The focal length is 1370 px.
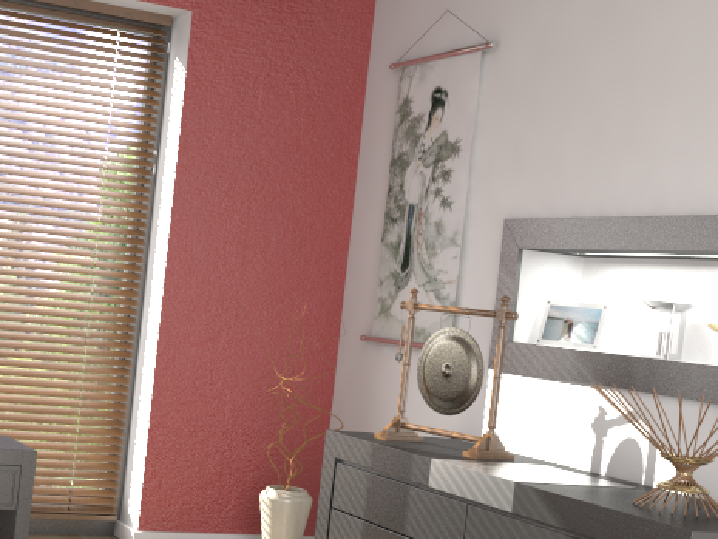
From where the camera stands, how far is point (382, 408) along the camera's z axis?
17.5 feet

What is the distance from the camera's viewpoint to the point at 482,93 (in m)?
4.96

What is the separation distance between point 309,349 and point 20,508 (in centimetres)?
154

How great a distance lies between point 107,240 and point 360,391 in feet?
3.85

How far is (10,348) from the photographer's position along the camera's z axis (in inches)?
203

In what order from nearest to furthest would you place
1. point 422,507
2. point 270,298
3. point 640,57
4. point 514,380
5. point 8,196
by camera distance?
point 422,507 → point 640,57 → point 514,380 → point 8,196 → point 270,298

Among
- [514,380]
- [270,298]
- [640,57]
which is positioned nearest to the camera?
[640,57]

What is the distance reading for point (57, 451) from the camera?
17.5ft

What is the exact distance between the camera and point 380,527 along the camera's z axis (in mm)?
4164

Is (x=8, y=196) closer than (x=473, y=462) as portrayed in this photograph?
No

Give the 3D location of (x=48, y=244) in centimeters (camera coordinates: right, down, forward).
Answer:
(-122, -10, 531)

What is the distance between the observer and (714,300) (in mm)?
4218

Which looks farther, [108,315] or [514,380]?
[108,315]

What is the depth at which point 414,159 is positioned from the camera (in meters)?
5.28

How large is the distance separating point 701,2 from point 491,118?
1015mm

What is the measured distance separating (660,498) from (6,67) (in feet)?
9.98

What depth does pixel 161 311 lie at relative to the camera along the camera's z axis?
17.4 feet

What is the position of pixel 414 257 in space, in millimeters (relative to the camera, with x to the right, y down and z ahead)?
(205, -45, 5203)

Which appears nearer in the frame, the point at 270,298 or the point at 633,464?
the point at 633,464

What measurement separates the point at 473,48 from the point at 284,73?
2.92 feet

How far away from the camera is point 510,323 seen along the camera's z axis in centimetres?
463

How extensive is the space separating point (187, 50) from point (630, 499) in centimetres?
268

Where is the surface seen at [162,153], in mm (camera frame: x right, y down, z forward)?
(-785, -464, 5455)
